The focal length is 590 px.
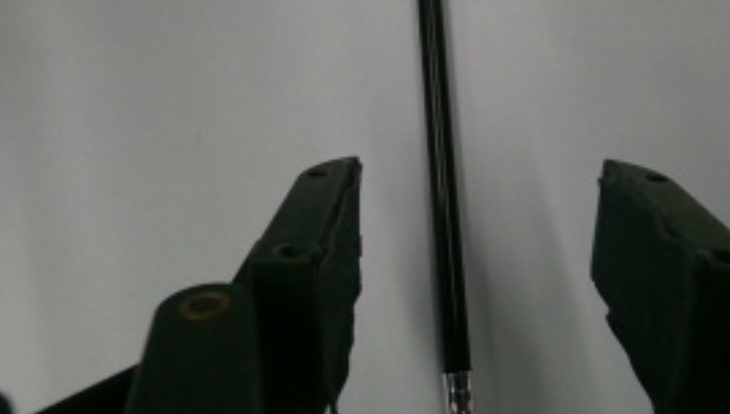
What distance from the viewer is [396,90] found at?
0.448 feet

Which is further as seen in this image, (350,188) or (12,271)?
(12,271)

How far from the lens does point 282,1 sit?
14.4 centimetres

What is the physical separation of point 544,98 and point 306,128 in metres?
0.056

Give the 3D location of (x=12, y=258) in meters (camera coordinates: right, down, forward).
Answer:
(-0.083, 0.012, 0.148)

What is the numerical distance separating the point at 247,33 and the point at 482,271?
0.080 meters

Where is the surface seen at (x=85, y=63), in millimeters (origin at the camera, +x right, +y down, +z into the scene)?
(-69, -36, 150)

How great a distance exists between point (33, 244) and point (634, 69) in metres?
0.147

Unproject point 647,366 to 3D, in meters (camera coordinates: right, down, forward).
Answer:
(0.039, 0.022, 0.079)

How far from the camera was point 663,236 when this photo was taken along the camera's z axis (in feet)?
0.241

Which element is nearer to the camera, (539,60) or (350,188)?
(350,188)

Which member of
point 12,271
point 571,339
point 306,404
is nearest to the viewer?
point 306,404

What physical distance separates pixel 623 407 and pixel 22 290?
13.7 centimetres

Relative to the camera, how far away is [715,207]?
0.401 ft

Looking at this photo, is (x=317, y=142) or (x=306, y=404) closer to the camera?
(x=306, y=404)

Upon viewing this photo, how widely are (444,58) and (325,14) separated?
3.1cm

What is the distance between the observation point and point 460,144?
5.23 inches

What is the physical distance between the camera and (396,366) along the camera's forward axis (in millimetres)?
130

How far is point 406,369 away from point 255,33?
8.6 centimetres

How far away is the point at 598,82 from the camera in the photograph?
12.9 centimetres

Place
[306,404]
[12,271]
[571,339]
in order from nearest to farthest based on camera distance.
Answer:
[306,404] → [571,339] → [12,271]

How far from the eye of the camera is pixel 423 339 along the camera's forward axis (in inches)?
5.12

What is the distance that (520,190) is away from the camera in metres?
0.130
